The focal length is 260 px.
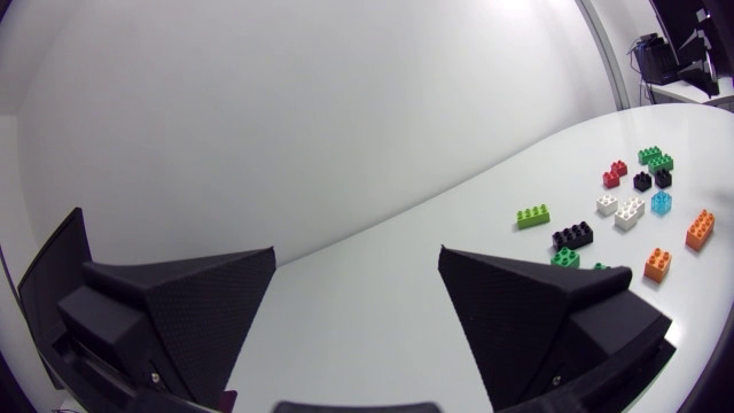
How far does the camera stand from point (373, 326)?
13.79 inches

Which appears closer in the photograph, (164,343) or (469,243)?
(164,343)

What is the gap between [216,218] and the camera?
771 millimetres

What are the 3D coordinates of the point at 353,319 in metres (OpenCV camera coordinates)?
(-0.002, 0.216, 0.388)

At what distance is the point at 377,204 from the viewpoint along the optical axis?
0.802 metres

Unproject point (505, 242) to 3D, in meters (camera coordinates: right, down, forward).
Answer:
(0.257, 0.095, 0.387)

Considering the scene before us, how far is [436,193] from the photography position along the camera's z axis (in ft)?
2.655

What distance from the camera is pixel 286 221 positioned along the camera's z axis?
791 mm

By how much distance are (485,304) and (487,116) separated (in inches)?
33.80

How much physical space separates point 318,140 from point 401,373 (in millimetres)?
646

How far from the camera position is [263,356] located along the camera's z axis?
1.194ft

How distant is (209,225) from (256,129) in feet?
1.184

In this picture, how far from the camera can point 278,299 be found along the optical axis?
56.6 cm

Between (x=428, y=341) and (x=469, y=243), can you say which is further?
(x=469, y=243)

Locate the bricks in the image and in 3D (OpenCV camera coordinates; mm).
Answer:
(572, 236), at (308, 70, 267)

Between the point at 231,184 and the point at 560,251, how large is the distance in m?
0.836

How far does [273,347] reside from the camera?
38.3cm

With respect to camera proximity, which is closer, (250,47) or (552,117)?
(250,47)
